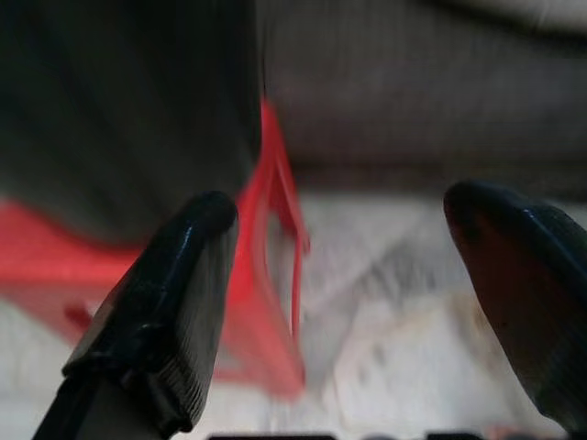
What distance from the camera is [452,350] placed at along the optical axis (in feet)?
2.322

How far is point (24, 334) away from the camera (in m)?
0.797

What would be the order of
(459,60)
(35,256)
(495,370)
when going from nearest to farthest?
(35,256)
(459,60)
(495,370)

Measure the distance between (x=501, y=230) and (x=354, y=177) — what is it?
2.287 ft

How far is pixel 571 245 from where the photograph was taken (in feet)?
0.208

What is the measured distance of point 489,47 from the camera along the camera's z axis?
20.45 inches

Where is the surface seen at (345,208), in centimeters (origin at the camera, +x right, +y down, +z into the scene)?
(12.5, -2.0, 90.4)

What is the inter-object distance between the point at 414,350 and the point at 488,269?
697mm

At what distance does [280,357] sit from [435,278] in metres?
0.432

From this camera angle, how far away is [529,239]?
0.225 feet

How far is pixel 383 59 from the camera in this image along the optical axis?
537 millimetres

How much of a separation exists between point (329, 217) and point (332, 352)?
312 mm

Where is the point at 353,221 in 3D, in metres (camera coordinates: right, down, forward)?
(0.141, 0.011, 0.883)

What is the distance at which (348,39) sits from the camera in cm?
54.2

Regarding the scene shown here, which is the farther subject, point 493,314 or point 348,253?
point 348,253

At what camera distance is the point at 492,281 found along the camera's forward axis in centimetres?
8.5
